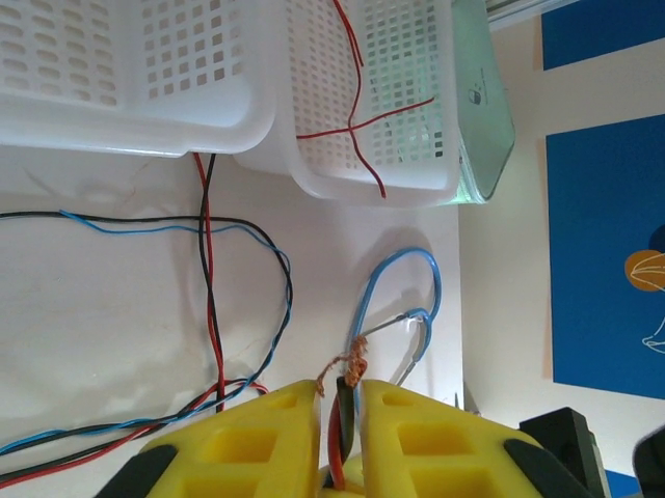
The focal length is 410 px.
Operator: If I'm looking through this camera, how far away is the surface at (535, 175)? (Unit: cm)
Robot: 69.6
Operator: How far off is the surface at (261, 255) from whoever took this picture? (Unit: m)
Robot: 0.362
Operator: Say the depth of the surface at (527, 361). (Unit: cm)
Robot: 70.5
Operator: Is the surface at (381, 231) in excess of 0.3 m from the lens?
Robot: Yes
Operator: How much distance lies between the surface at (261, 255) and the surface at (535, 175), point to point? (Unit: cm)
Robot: 54.6
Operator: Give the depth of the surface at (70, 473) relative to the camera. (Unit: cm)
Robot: 24.3
